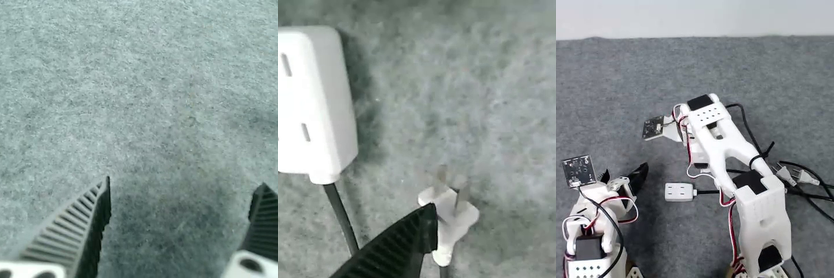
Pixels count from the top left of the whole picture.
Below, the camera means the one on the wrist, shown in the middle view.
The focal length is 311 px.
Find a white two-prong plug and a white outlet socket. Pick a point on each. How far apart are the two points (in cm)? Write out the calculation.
White two-prong plug: pixel (447, 206), depth ≈ 13.9 cm
White outlet socket: pixel (296, 100), depth ≈ 10.6 cm
Difference in the image plane ≈ 6.5 cm
Depth difference = 13.9 - 10.6 = 3.3 cm
Distance = √(difference in the image plane² + depth difference²) = √(6.5² + 3.3²) = 7.3 cm
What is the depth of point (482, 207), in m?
0.14
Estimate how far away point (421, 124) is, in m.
0.13
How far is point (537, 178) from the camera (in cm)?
13.5
